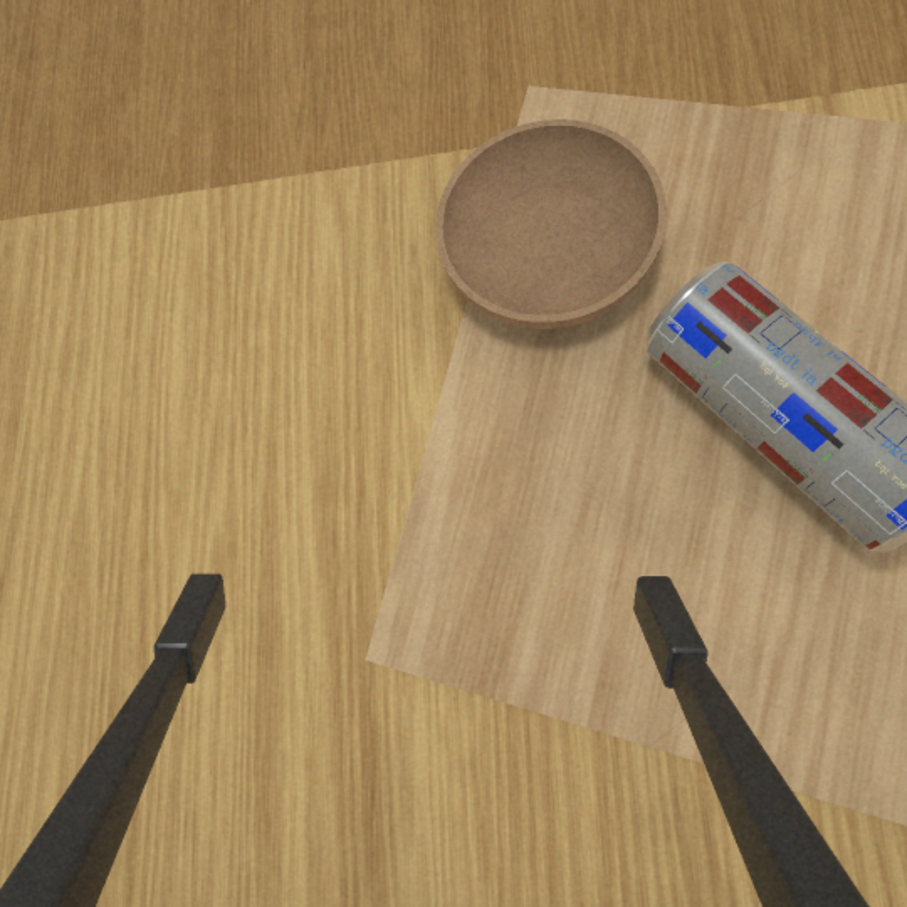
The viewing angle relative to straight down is 17°.
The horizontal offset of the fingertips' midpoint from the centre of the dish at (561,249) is 19.8 centimeters.
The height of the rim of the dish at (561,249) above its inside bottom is 2.9 centimeters.
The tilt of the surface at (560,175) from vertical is 48°.
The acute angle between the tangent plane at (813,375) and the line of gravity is 87°.
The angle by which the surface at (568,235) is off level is 0°.
